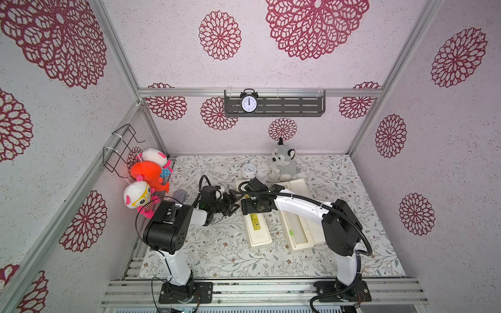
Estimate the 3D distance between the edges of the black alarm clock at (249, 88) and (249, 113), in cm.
12.8
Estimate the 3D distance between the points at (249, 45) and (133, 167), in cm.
74.9
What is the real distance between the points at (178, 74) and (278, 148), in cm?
58.5
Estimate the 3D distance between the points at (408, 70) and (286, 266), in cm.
99.1
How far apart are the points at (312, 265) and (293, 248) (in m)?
0.123
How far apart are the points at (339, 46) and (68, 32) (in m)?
0.973
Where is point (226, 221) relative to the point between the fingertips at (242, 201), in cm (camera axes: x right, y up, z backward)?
-8.0, -9.8, -0.1
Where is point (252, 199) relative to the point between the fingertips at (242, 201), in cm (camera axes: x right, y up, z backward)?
4.6, 2.7, 12.5
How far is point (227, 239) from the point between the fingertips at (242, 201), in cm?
18.9
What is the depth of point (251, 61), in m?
0.856
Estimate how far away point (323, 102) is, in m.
0.932
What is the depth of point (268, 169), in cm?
117.1
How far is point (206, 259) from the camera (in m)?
0.840
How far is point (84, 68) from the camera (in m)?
0.661
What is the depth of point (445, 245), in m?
0.678
